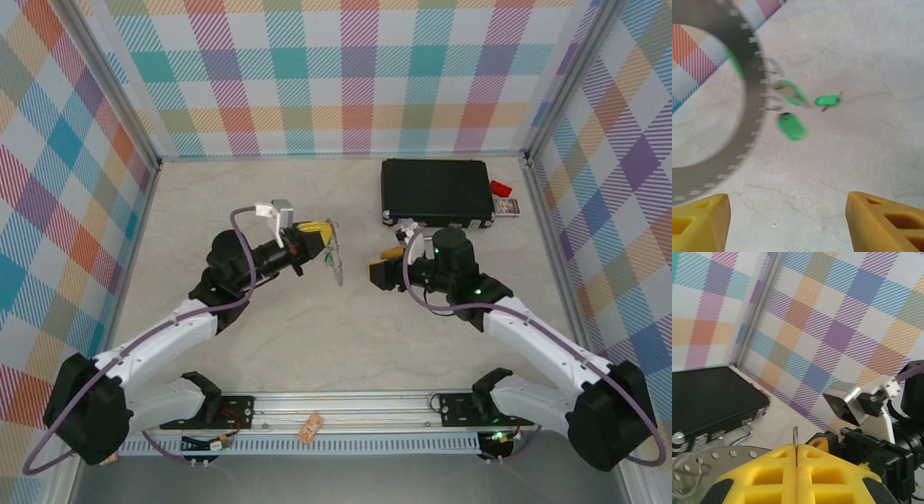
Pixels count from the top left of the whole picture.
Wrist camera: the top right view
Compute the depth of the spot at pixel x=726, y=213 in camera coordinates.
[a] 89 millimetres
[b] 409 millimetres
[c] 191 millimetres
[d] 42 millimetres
a
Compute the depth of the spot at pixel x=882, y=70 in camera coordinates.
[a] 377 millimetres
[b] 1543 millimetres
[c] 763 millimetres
a
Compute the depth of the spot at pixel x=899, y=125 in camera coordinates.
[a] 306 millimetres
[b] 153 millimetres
a
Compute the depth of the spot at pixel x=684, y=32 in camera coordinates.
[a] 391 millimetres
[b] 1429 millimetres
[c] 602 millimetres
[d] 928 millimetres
c
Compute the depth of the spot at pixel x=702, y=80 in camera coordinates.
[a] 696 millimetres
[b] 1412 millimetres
a
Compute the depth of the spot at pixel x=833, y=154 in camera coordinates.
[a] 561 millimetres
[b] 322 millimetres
b
